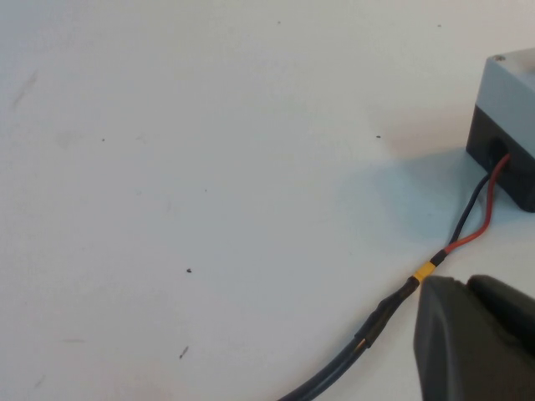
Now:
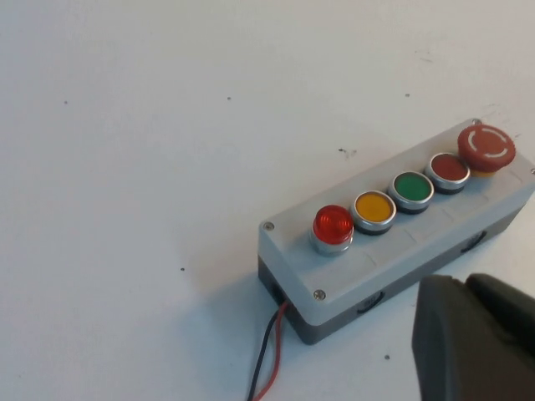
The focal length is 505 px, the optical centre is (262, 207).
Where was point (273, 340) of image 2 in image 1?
[483, 200]
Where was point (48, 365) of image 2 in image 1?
[236, 189]
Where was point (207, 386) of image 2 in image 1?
[400, 228]
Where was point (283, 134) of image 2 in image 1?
[499, 48]
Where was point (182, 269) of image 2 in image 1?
[378, 137]
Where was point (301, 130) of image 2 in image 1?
[520, 46]
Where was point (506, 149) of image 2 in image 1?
out of view
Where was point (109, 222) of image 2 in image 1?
[306, 98]
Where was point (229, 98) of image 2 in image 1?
[438, 23]
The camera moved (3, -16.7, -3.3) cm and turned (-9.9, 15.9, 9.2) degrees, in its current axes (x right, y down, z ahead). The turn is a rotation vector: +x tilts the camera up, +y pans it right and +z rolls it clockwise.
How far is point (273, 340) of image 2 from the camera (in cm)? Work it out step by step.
In image 1: (483, 200)
Lens distortion: small
Without the rotation = (483, 200) rotated by (9.9, -15.9, -9.2) degrees = (323, 93)
Parallax in y = 93 - 340 = -247 px
Pixels from centre = 93 - 207 = -114 px
Depth = (focal length · move down - pixels from centre · move ahead) / parallax = (505 · (-16.7) - (-114) · (-3.3)) / (-247) = (-8433.5 - 376.2) / (-247) = -8809.7 / (-247) = 35.7 cm
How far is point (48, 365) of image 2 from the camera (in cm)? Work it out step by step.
In image 1: (236, 189)
Lens distortion: small
Without the rotation = (236, 189) rotated by (9.9, -15.9, -9.2) degrees = (77, 113)
Parallax in y = 113 - 365 = -252 px
Pixels from centre = 113 - 207 = -94 px
Depth = (focal length · move down - pixels from centre · move ahead) / parallax = (505 · (-16.7) - (-94) · (-3.3)) / (-252) = (-8433.5 - 310.2) / (-252) = -8743.7 / (-252) = 34.7 cm
